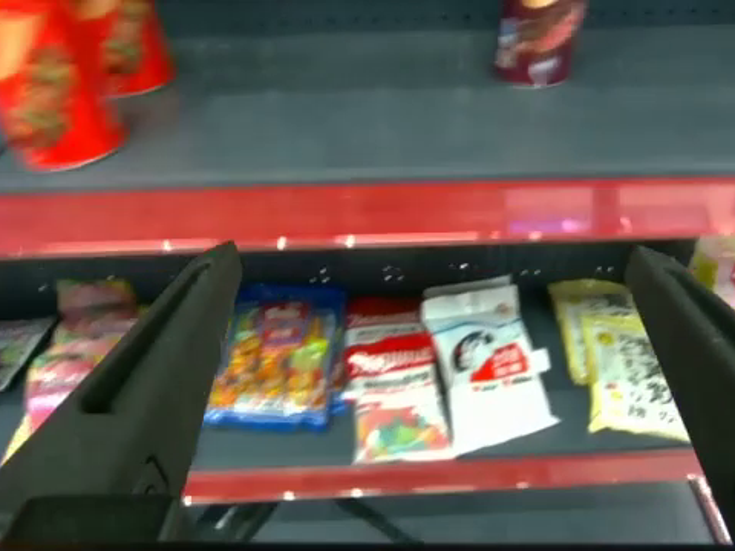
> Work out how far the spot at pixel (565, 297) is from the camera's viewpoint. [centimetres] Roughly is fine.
Somewhere near 77 centimetres.
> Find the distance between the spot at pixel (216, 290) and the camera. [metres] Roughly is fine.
Depth: 0.12 metres.
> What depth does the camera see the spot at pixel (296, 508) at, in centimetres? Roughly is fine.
It's 98 centimetres away.
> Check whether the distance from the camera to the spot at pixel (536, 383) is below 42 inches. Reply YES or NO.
YES
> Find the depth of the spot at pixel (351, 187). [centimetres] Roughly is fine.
33 centimetres.
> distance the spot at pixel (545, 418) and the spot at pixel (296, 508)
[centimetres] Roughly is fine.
Around 57 centimetres, point to point.
